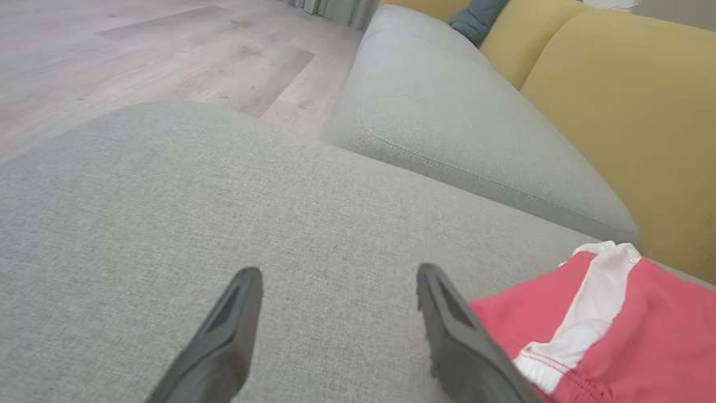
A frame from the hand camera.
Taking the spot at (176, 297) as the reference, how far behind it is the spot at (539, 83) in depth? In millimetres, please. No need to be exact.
Depth-wise, the spot at (539, 83) exceeds the spot at (176, 297) by 1239 millimetres.
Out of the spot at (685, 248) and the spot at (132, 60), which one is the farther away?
In terms of distance to the camera, between the spot at (685, 248) and the spot at (132, 60) the larger belongs to the spot at (132, 60).
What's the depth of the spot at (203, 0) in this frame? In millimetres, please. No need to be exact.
The spot at (203, 0) is at a depth of 2572 millimetres.
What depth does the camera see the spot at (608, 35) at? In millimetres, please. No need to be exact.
From the lens, the spot at (608, 35) is about 1149 millimetres away.
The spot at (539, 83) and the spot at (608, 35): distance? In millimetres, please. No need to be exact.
From the spot at (539, 83) to the spot at (608, 35) it is 301 millimetres.
